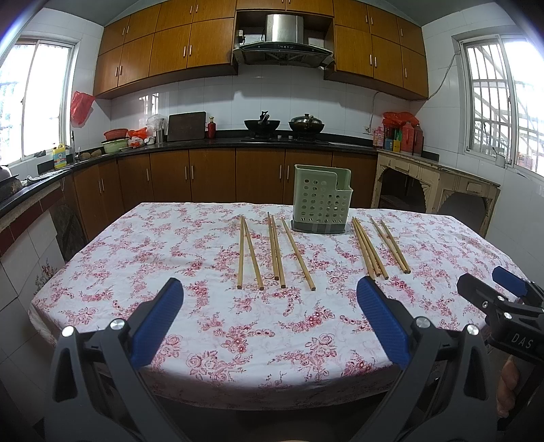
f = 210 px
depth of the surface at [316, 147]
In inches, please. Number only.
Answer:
60.1
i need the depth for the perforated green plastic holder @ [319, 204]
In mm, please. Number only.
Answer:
448
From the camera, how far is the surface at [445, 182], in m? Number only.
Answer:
0.820
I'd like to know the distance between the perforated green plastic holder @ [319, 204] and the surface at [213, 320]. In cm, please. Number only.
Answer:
32.1
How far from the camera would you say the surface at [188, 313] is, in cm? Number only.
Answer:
24.3
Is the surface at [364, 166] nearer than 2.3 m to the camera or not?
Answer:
Yes.
